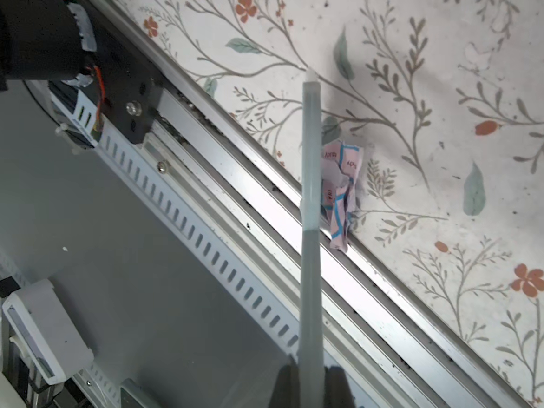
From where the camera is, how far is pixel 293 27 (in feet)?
0.66

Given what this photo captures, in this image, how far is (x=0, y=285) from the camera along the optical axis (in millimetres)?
586

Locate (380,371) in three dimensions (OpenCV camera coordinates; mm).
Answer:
(86, 123, 233)

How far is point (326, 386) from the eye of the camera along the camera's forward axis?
0.259ft

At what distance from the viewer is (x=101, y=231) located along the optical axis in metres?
0.40

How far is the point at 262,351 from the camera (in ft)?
0.99

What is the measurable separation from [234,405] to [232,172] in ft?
0.83

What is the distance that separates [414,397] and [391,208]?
14.3 centimetres

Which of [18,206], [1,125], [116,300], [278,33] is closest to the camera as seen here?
[278,33]

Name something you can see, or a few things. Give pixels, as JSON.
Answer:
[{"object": "brush", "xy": [311, 226]}]

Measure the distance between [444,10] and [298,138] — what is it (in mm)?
110

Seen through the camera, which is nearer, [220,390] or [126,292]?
[220,390]

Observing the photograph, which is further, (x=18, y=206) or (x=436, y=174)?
(x=18, y=206)

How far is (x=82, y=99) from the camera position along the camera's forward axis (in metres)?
0.34

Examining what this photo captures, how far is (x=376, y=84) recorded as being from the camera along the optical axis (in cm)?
18.0

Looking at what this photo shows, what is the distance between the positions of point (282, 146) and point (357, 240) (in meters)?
0.08

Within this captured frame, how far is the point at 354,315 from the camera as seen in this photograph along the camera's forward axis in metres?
0.24

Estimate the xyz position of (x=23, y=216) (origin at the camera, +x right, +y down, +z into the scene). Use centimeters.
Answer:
(-35.1, 1.7, 50.2)
